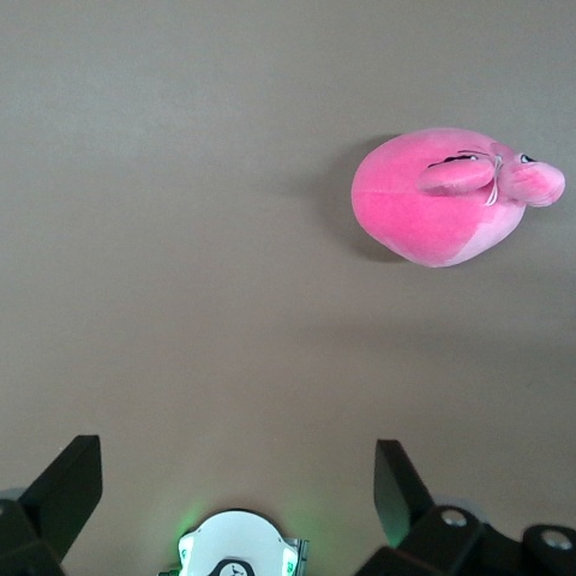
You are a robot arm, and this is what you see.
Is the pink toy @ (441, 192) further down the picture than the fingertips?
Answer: No.
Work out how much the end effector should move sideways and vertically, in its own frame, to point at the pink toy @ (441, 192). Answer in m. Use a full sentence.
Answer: To center the pink toy @ (441, 192) on the tool axis, the gripper moves 0.17 meters right and 0.13 meters up.
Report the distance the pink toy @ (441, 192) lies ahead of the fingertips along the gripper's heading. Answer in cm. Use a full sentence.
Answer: To be level with the pink toy @ (441, 192), the gripper must still advance 28 centimeters.
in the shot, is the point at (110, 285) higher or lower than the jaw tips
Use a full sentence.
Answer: The point at (110, 285) is higher in the shot.
